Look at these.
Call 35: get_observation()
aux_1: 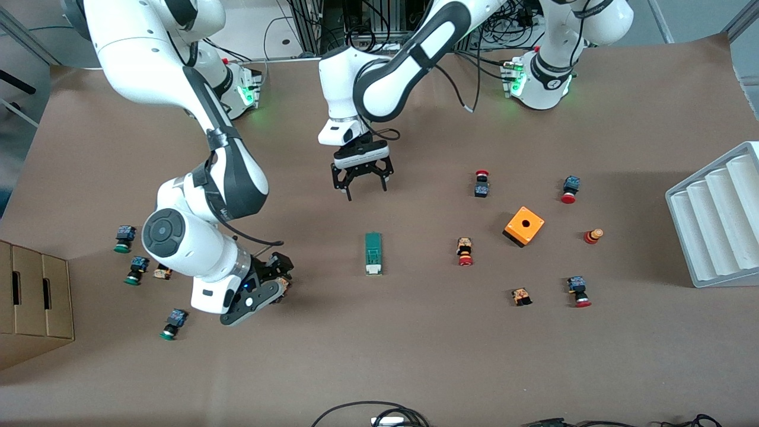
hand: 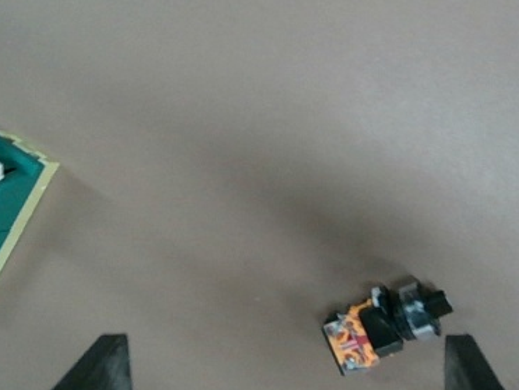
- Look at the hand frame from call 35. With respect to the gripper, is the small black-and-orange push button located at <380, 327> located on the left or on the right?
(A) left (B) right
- (B) right
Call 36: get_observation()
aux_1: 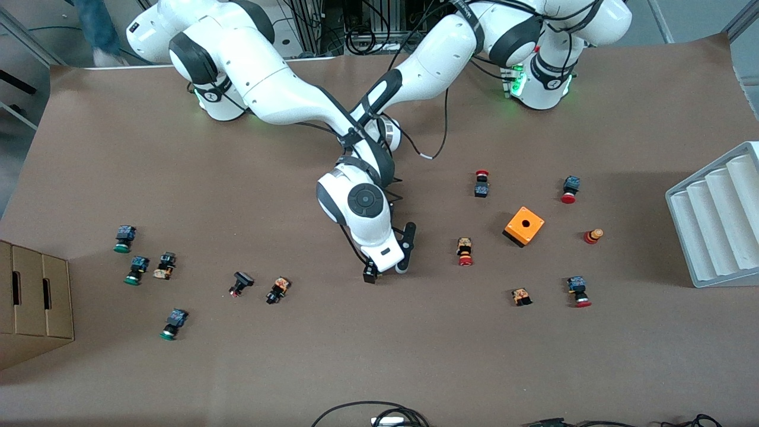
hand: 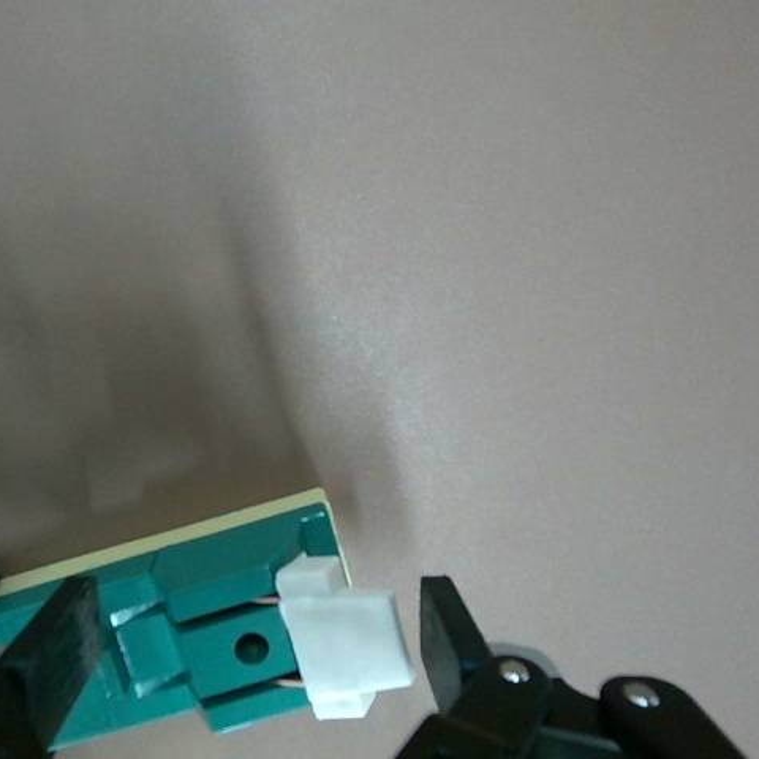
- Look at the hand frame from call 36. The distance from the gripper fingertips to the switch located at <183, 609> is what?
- 2.1 cm
